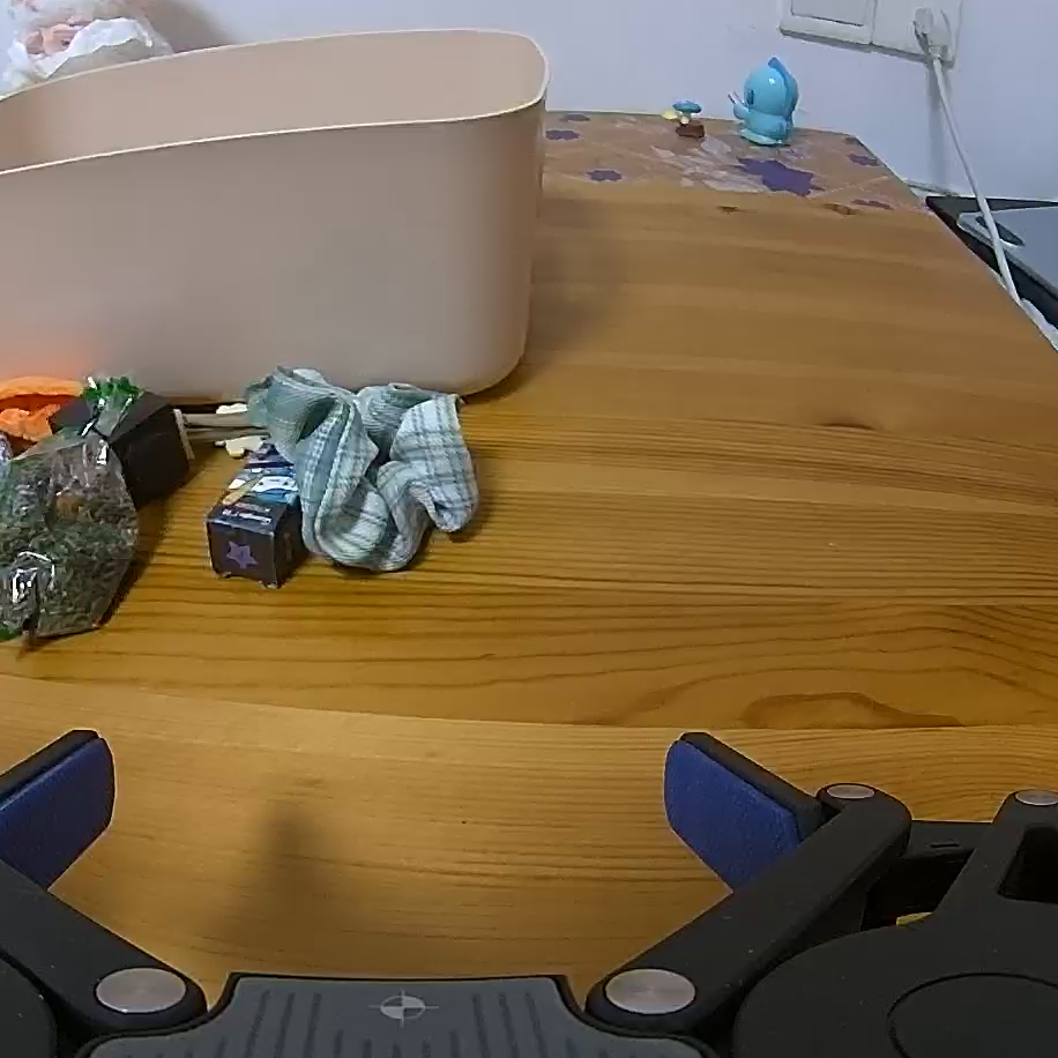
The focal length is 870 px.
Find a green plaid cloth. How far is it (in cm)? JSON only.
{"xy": [378, 456], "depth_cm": 27.3}
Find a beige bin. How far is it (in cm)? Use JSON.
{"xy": [191, 222], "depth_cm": 27.9}
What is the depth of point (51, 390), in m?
0.319
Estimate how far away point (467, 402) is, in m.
0.336
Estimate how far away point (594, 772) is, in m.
0.210
